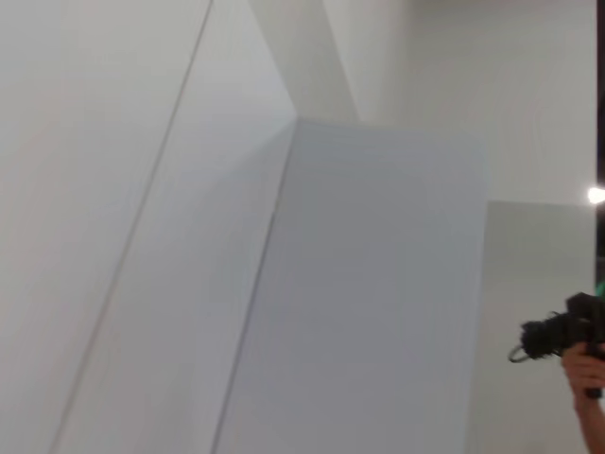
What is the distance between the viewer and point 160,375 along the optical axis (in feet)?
2.471

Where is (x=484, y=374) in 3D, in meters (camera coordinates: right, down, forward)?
(0.642, 0.494, 1.980)

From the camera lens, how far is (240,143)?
942mm

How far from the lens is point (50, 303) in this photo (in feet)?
1.845

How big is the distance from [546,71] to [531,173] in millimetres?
496

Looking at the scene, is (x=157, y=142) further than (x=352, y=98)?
No

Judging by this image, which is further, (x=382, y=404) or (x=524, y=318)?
(x=524, y=318)

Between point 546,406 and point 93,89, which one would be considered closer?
point 93,89

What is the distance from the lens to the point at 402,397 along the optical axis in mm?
921

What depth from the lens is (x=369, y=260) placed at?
1.021 meters

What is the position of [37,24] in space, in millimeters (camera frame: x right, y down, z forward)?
(-234, -186, 526)

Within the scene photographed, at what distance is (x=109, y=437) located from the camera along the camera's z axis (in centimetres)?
66.1

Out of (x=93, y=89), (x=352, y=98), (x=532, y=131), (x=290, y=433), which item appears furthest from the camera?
(x=532, y=131)

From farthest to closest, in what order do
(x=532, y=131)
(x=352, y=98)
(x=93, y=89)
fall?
(x=532, y=131) → (x=352, y=98) → (x=93, y=89)

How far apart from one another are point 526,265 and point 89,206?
1876 millimetres

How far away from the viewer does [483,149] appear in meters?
1.100

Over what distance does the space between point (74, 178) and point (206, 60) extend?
324 mm

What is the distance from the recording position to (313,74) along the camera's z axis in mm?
1348

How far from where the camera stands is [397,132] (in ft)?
3.742

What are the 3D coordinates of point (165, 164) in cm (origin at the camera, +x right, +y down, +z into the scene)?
(-16.7, -8.4, 73.7)

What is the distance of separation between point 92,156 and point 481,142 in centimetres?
76.2

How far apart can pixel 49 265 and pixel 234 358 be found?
45.7 centimetres

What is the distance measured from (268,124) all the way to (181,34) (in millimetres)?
318
